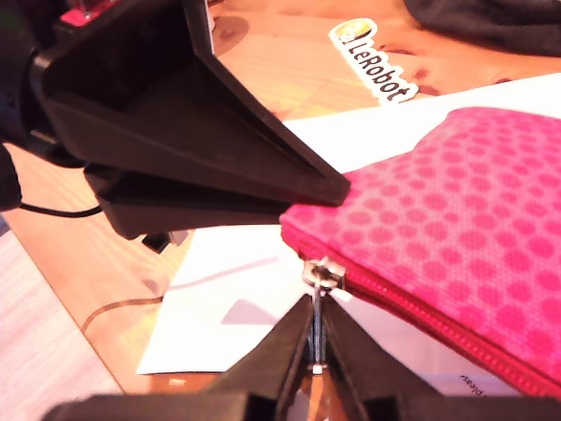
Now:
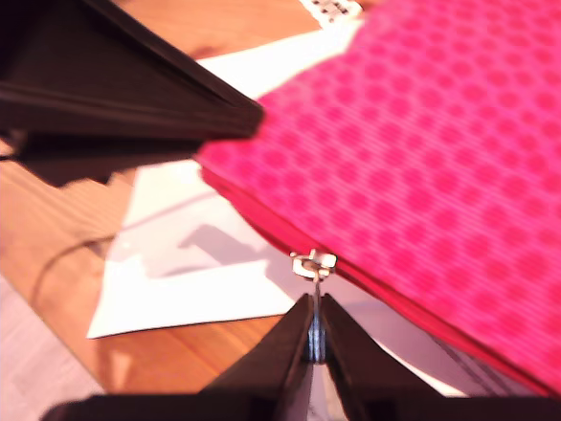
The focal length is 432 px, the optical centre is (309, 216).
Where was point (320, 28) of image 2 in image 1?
[379, 105]
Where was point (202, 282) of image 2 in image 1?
[251, 331]
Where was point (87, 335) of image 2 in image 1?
[137, 371]
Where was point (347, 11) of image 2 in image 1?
[405, 91]
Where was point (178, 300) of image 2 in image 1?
[227, 346]
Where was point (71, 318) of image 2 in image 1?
[122, 351]
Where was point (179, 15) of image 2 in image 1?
[248, 81]
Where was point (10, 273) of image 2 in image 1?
[68, 301]
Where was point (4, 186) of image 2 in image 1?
[72, 218]
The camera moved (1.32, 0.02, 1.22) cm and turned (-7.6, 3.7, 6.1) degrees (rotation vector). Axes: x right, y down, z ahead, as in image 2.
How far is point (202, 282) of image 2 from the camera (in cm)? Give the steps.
In image 1: (251, 331)
Lens distortion: small
Without the rotation = (251, 331) rotated by (7.6, -3.7, -6.1) degrees = (234, 279)
Shift in x = 234 - 202 = 32 px
Pixels from centre = 234 - 309 = -75 px
Depth = (focal length * move right - pixels from centre * move ahead) / shift = (432 * 1.32 - (-75) * 1.22) / 32 = (570.24 - (-91.5)) / 32 = 661.74 / 32 = 20.7 cm
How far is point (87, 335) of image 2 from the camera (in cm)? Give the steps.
In image 1: (137, 371)
Lens distortion: small
Without the rotation = (137, 371) rotated by (7.6, -3.7, -6.1) degrees = (126, 330)
Shift in x = 126 - 87 = 39 px
Pixels from centre = 126 - 309 = -183 px
Depth = (focal length * move right - pixels from centre * move ahead) / shift = (432 * 1.32 - (-183) * 1.22) / 39 = (570.24 - (-223.26)) / 39 = 793.5 / 39 = 20.3 cm
